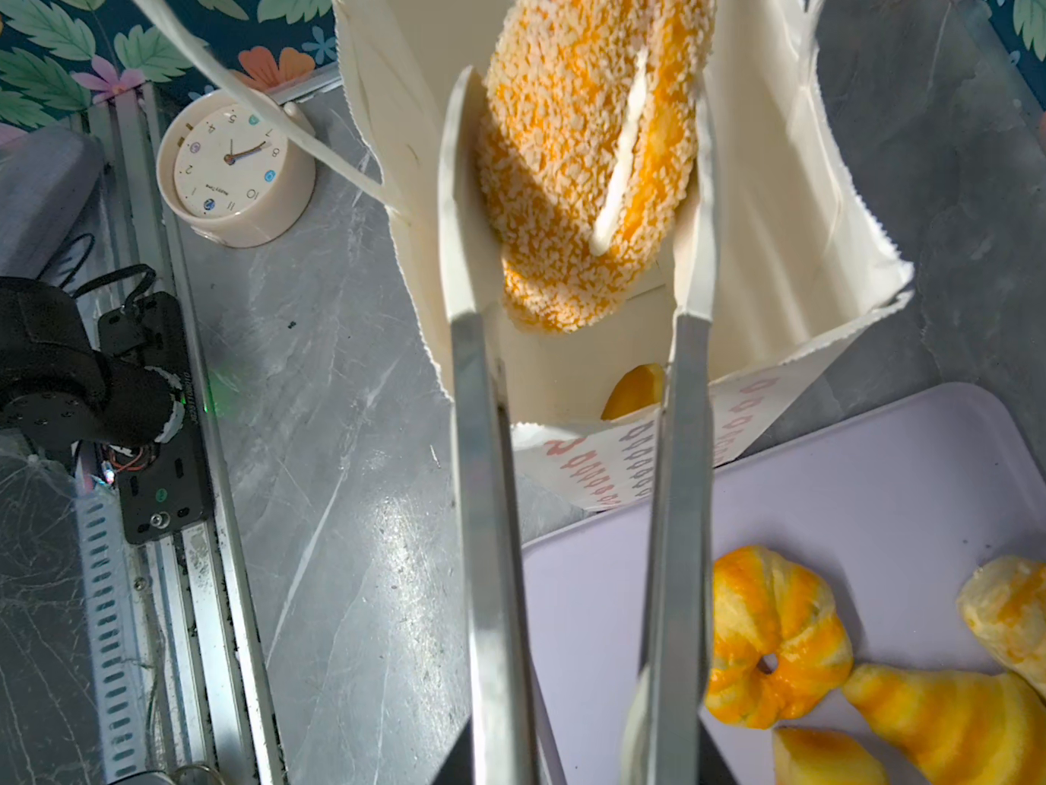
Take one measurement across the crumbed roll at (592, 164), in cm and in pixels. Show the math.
Physical span ≈ 5.3 cm
Edges: (478, 157), (694, 171)
Apparent span = √((694 - 478)² + (171 - 157)²) = 216 px
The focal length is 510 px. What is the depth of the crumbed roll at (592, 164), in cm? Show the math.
Depth = focal length × physical span / apparent span = 510 × 5.3 / 216 = 12.5 cm
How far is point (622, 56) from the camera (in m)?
0.12
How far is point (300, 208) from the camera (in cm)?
46.1
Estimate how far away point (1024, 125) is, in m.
0.41
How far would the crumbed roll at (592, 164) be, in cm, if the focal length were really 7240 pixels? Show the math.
Depth = focal length × physical span / apparent span = 7240 × 5.3 / 216 = 177.6 cm
